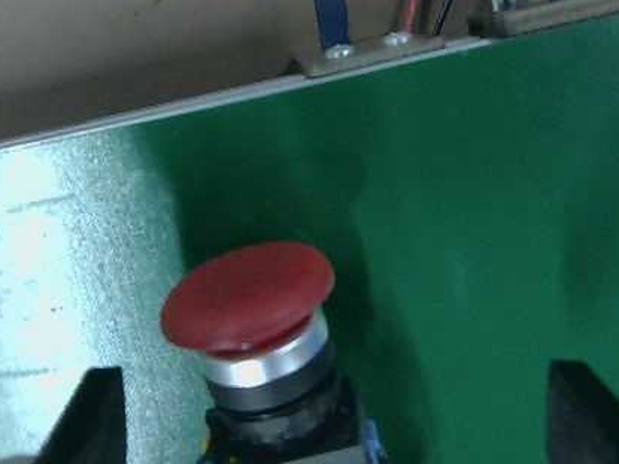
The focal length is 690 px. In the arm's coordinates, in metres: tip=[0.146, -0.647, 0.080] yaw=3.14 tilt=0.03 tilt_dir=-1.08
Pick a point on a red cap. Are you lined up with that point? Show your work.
Red cap: pixel (249, 297)
Spot straight below the gripper: (331, 379)
Error right in the image: about -0.017 m
Error up in the image: about 0.024 m
Image right, in the arm's axes = (cos(yaw), sin(yaw)) = (cos(3.14), sin(3.14)) = (-1.000, 0.002)
Image up, in the arm's axes = (-sin(yaw), cos(yaw)) = (-0.002, -1.000)
Move = error right * image right + error up * image up = -0.017 * (-1.000, 0.002) + 0.024 * (-0.002, -1.000) = (0.017, -0.024) m
Goal = tip + move = (0.146, -0.647) + (0.017, -0.024) = (0.163, -0.671) m
Distance to move = sqrt(0.017^2 + (-0.024)^2) = 0.029 m
Lined up (within 0.02 m)? 0.029 >= 0.02, so no
